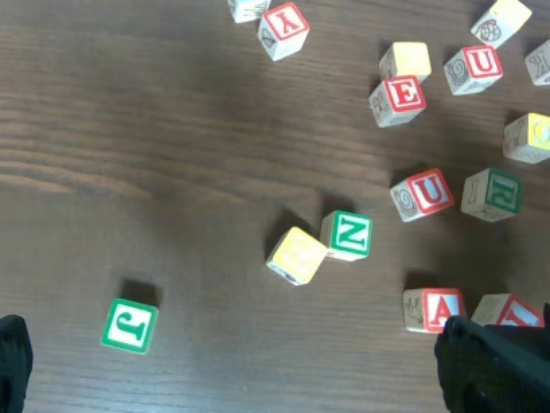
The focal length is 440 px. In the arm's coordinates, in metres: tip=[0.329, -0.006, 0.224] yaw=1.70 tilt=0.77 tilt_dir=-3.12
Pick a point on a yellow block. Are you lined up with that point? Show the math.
Yellow block: at (545, 127)
Spot straight below the gripper: (192, 329)
Gap right in the image ≈ 0.280 m
Gap up in the image ≈ 0.160 m
Image right, in the arm's axes = (cos(yaw), sin(yaw)) = (cos(1.70), sin(1.70)) = (-0.129, 0.992)
Image up, in the arm's axes = (-sin(yaw), cos(yaw)) = (-0.992, -0.129)
Move = gap right × image right + gap up × image up = 0.280 × (-0.129, 0.992) + 0.160 × (-0.992, -0.129) = (-0.195, 0.257) m
Goal = tip + move = (0.329, -0.006) + (-0.195, 0.257) = (0.134, 0.251) m
Length of the move = √((-0.195)² + 0.257²) = 0.323 m
Lined up (within 0.02 m)? 0.323 ≥ 0.02, so no
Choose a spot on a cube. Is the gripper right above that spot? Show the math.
Cube: at (474, 67)
Spot straight below the gripper: (192, 329)
Gap right in the image ≈ 0.226 m
Gap up in the image ≈ 0.212 m
Image right, in the arm's axes = (cos(yaw), sin(yaw)) = (cos(1.70), sin(1.70)) = (-0.129, 0.992)
Image up, in the arm's axes = (-sin(yaw), cos(yaw)) = (-0.992, -0.129)
Move = gap right × image right + gap up × image up = 0.226 × (-0.129, 0.992) + 0.212 × (-0.992, -0.129) = (-0.239, 0.197) m
Goal = tip + move = (0.329, -0.006) + (-0.239, 0.197) = (0.090, 0.191) m
Length of the move = √((-0.239)² + 0.197²) = 0.310 m
Lined up (within 0.02 m)? 0.310 ≥ 0.02, so no
